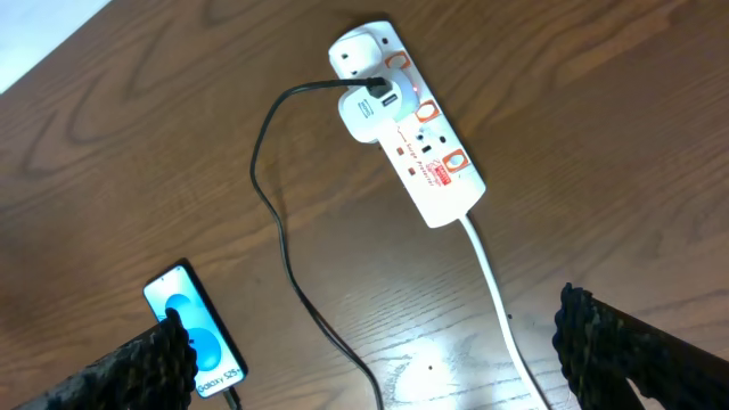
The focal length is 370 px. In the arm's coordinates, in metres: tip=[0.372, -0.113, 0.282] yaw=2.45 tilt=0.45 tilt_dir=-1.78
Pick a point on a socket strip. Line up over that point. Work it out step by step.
Socket strip: at (424, 148)
Going straight down, the gripper lands at: (425, 228)
Error right in the image ≈ -0.001 m
Error up in the image ≈ 0.077 m
Image right, in the arm's axes = (cos(yaw), sin(yaw)) = (cos(2.45), sin(2.45)) = (-0.770, 0.638)
Image up, in the arm's axes = (-sin(yaw), cos(yaw)) = (-0.638, -0.770)
Move = error right × image right + error up × image up = -0.001 × (-0.770, 0.638) + 0.077 × (-0.638, -0.770) = (-0.048, -0.060) m
Target = tip + move = (0.372, -0.113) + (-0.048, -0.060) = (0.324, -0.173) m
Distance to move = √((-0.048)² + (-0.060)²) = 0.077 m
Lined up before moving (within 0.02 m)? 0.077 ≥ 0.02, so no
